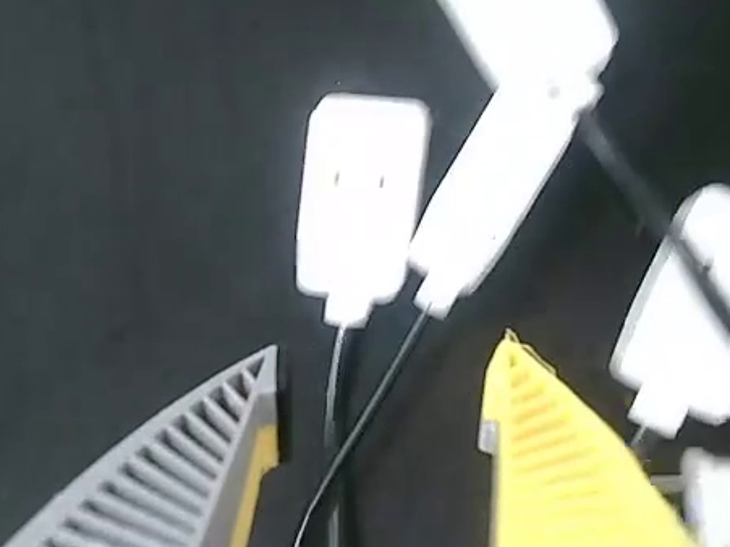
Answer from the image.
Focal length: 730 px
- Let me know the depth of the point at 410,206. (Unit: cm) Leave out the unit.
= 18.9
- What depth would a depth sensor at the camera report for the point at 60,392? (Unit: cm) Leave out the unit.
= 22.1
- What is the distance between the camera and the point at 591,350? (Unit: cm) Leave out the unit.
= 20.2
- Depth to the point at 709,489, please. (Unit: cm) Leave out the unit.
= 18.5
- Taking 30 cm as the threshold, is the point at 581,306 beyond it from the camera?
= no
